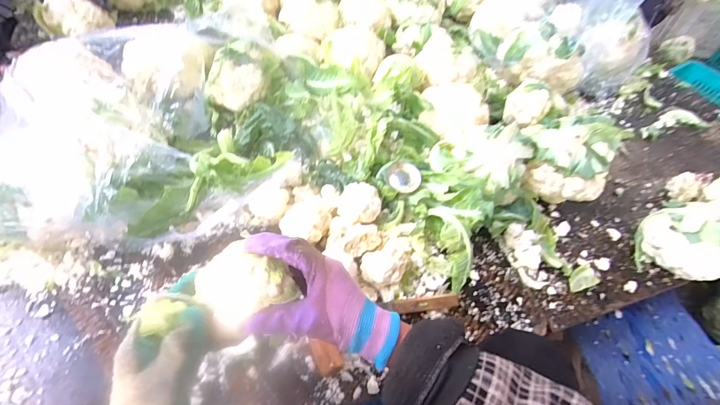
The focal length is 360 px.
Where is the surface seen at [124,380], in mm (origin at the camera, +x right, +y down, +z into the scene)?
(-188, 142, 288)

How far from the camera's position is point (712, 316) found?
104.9cm

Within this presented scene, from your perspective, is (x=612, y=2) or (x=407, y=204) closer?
(x=407, y=204)

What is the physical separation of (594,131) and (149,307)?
0.772 m

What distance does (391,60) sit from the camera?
2.757 feet

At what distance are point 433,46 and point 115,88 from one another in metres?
0.679

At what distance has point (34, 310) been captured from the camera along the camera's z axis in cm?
52.2

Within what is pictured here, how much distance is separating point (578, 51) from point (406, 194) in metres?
0.670

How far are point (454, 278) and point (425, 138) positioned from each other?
0.311 metres

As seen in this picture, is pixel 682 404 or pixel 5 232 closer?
pixel 5 232

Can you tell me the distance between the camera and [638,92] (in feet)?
3.806

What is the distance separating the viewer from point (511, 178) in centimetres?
64.9

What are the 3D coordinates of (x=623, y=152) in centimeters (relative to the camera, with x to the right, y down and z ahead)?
(68.0, -12.9, 93.1)

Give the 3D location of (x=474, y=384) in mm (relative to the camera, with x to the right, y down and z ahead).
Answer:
(104, 164, 326)

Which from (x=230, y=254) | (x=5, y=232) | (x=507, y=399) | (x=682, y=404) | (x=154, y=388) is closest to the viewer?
(x=154, y=388)

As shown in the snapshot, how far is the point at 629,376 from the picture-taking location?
0.647 metres

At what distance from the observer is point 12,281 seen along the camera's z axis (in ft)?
1.778

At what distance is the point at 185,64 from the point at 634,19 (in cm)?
124.3

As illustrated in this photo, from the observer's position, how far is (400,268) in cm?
56.4

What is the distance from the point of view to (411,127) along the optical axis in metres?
0.738

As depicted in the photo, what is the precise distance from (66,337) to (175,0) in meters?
1.085

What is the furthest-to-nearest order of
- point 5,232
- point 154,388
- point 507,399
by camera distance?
point 5,232
point 507,399
point 154,388

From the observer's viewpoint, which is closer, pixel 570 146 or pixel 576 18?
pixel 570 146
